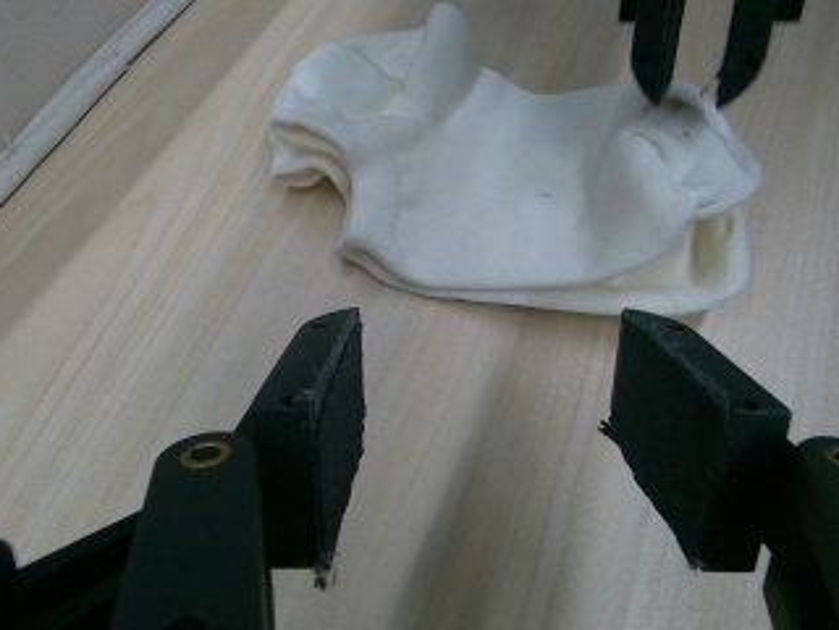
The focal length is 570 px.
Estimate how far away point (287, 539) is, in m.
0.074
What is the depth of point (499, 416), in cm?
15.7
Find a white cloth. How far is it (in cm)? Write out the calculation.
Position in the image: (536, 200)
Endpoints: (280, 96), (749, 256)
Size in pixels = √((749 - 280)² + (256 - 96)²) = 496 px
Physical size ≈ 15.9 cm
Distance = focal length · physical size / size in pixels = 570 · 15.9 / 496 = 18.3 cm
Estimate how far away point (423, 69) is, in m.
0.195
